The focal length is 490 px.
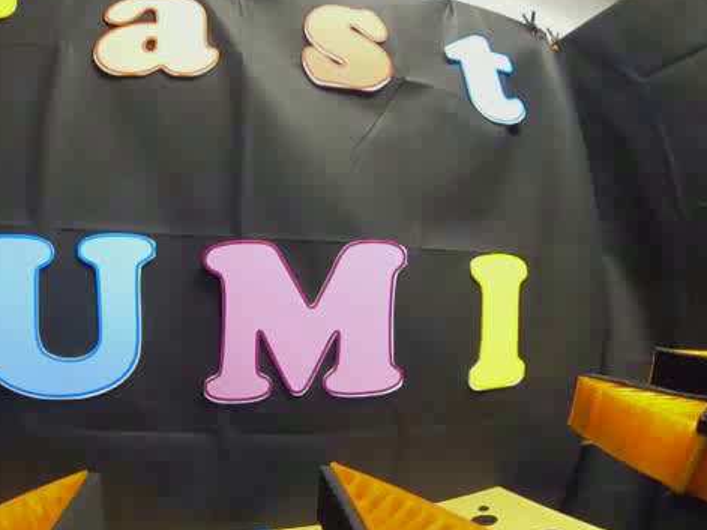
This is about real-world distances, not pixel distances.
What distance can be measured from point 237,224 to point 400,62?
0.53 meters

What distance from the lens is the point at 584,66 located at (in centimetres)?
109.1

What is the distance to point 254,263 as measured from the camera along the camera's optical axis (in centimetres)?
79.2

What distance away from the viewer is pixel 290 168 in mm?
827

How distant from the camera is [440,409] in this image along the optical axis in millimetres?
907

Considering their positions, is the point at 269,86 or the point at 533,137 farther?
the point at 533,137

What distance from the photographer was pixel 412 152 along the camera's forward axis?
0.91 meters

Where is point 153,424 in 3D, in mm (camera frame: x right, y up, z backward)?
(-324, -312, -721)

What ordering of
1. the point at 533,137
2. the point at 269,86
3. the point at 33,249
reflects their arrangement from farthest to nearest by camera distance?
the point at 533,137, the point at 269,86, the point at 33,249

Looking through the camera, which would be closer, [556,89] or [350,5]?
[350,5]

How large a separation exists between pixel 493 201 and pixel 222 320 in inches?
23.85

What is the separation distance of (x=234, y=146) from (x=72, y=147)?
0.936 feet

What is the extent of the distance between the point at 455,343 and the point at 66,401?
2.380 feet

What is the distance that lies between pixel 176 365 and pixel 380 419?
0.40 metres

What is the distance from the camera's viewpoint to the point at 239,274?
782mm

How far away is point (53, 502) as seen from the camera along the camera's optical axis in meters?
0.10

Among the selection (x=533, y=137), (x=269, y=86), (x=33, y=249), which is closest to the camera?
(x=33, y=249)

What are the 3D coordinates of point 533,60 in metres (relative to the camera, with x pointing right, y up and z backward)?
(0.502, 0.570, -1.075)

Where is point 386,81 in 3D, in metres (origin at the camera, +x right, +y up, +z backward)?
(0.087, 0.413, -0.912)

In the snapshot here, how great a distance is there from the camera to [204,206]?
2.526 ft

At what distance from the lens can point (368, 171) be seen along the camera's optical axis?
2.880 ft

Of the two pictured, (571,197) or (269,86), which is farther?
(571,197)

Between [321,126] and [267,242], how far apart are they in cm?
26.7
